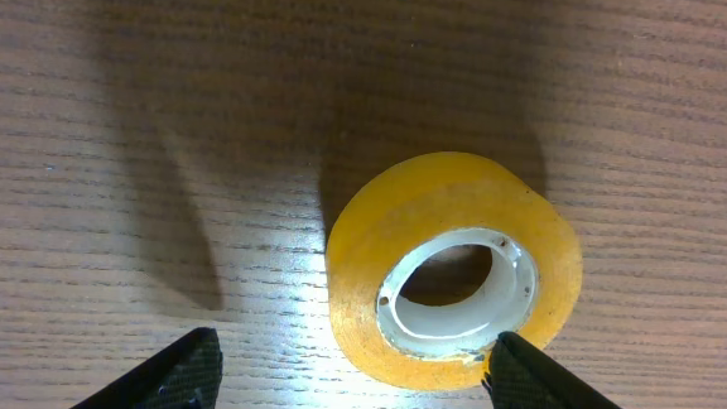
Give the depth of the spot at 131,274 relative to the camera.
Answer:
approximately 9.8 cm
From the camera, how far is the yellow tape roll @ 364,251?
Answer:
approximately 8.3 cm
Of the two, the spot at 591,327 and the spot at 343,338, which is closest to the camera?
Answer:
the spot at 343,338
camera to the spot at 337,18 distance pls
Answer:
approximately 8.1 cm
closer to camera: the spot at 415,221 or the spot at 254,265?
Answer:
the spot at 415,221
